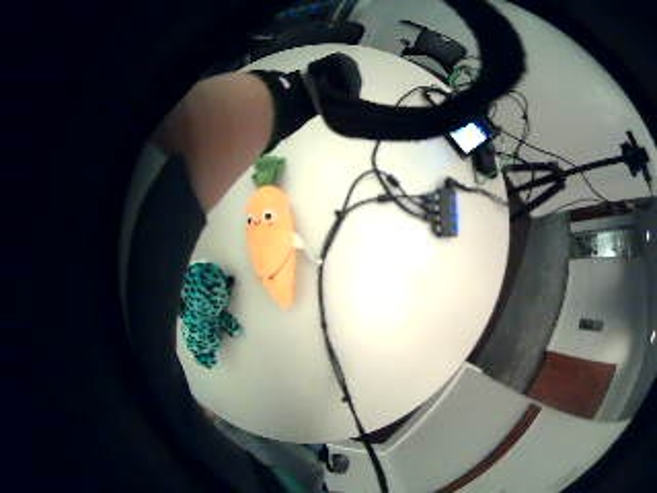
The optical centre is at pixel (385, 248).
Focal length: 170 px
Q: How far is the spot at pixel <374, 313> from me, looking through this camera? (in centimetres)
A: 24.2 centimetres
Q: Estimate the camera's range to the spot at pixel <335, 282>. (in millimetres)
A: 230 millimetres
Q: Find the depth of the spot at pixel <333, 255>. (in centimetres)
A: 23.2 centimetres
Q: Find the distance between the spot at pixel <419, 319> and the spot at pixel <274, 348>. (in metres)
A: 0.238 metres
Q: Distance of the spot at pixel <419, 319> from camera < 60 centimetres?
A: yes
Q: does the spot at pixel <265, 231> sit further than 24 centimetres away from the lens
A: no
